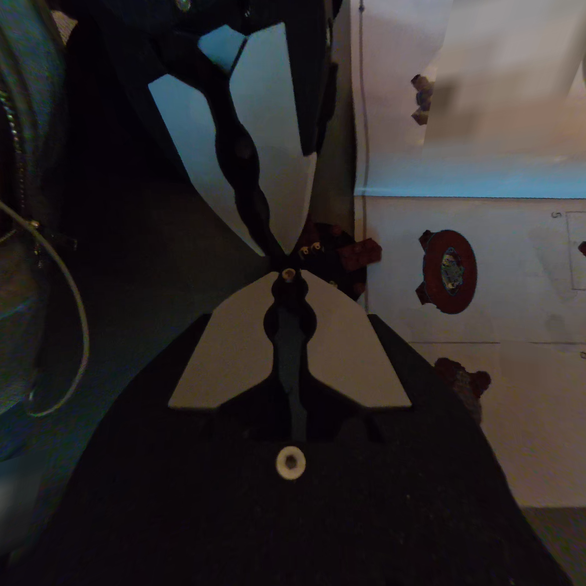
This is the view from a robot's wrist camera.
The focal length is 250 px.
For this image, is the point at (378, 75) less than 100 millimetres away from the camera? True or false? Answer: false
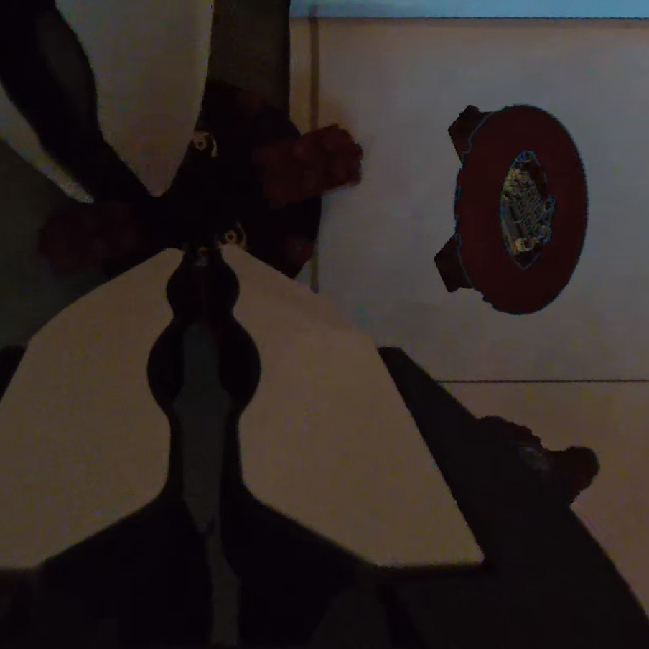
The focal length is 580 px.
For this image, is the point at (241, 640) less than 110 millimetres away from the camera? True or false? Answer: false
